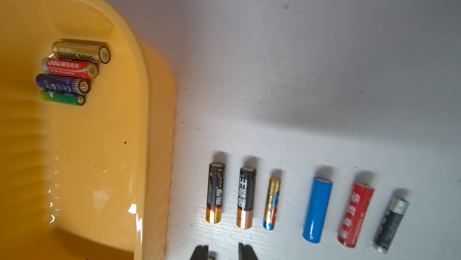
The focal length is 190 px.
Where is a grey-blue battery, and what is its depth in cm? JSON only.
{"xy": [322, 185], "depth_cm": 14.7}
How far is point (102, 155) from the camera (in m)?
0.191
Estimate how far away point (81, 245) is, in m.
0.216
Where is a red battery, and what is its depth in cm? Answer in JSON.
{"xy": [363, 191], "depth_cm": 14.2}
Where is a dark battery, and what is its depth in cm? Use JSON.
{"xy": [397, 206], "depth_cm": 14.4}
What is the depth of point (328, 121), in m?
0.150
